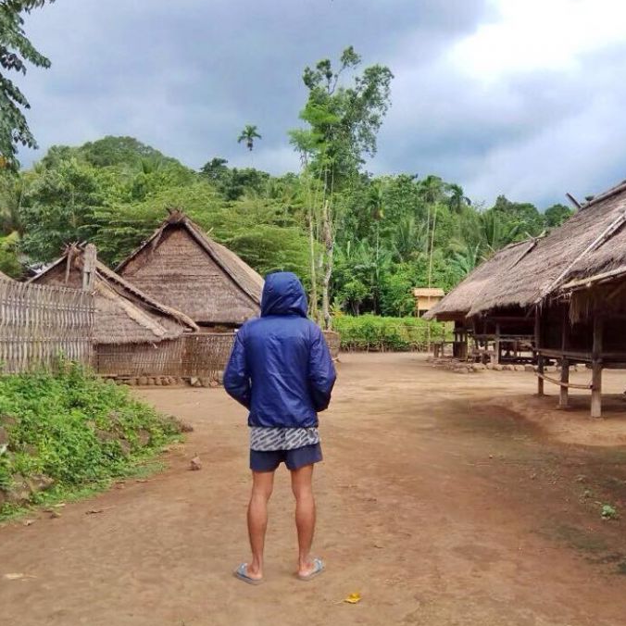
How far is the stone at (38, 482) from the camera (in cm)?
534.8
